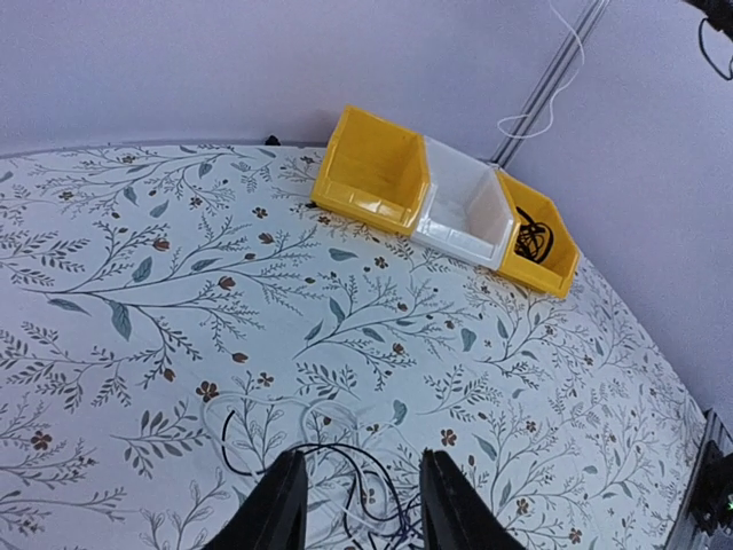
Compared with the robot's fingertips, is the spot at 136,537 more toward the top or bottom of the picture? Bottom.
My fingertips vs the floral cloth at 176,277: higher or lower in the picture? Lower.
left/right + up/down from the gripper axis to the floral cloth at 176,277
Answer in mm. Left: 161 mm, down: 53 mm.
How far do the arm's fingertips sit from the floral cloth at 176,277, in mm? 273 mm.
